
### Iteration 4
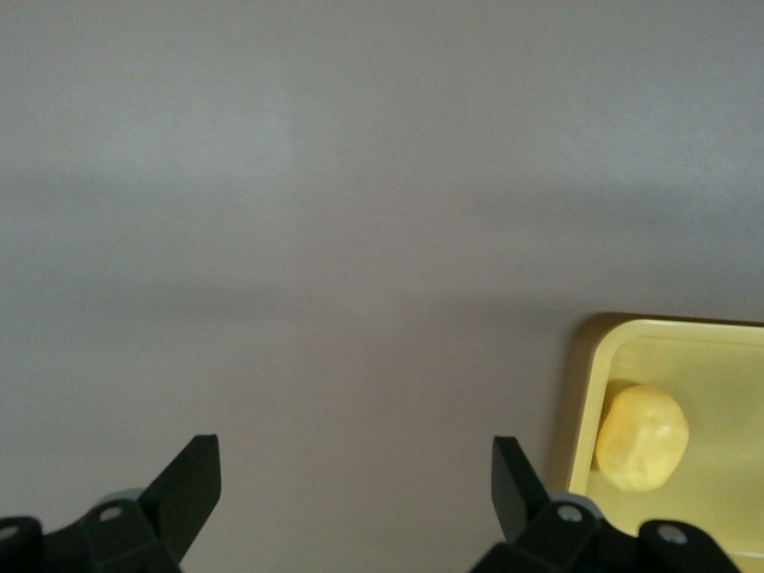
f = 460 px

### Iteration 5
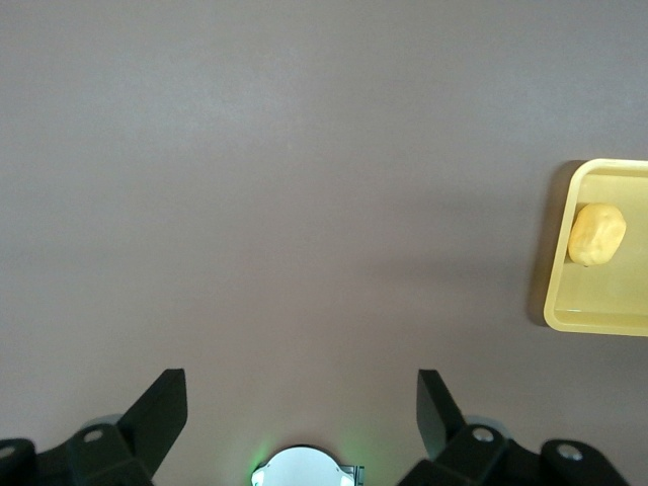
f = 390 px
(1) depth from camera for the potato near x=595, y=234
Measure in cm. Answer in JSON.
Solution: {"result_cm": 53.2}
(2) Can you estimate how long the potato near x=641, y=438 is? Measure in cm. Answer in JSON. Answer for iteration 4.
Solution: {"result_cm": 8.9}
